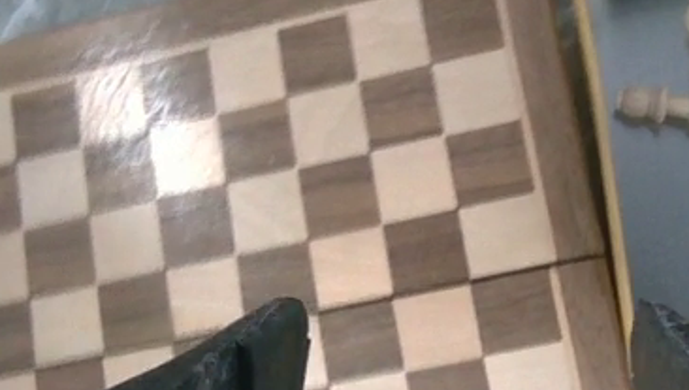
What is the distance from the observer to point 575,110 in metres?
0.318

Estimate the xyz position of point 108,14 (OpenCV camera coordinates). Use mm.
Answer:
(-107, -84, 410)

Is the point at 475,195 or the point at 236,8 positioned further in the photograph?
the point at 236,8

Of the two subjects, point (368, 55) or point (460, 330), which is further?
point (368, 55)

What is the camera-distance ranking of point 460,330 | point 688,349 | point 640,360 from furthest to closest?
point 460,330
point 640,360
point 688,349

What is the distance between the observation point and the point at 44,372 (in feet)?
1.183

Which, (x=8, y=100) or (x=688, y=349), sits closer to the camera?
(x=688, y=349)

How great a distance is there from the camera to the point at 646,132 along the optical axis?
319mm

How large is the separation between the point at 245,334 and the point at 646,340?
6.3 centimetres

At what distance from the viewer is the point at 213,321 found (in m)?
0.341

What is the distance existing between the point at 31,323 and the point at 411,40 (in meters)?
0.196

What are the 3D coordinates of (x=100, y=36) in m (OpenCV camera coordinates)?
(-0.102, -0.068, 0.379)

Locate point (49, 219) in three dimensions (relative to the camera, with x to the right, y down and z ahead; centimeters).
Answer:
(-12.1, 1.1, 37.1)

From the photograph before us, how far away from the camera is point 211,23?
1.193 feet

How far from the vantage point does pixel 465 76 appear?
1.066 feet

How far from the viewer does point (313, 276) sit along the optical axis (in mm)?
331

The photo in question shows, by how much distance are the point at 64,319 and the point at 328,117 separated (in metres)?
0.137

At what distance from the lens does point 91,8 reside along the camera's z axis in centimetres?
41.3

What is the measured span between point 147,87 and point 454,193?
0.462 ft

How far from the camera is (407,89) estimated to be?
1.088 feet

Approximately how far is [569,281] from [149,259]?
17.2 cm

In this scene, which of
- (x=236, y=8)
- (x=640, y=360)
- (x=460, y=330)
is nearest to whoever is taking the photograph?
(x=640, y=360)

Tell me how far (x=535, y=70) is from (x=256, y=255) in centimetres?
13.3
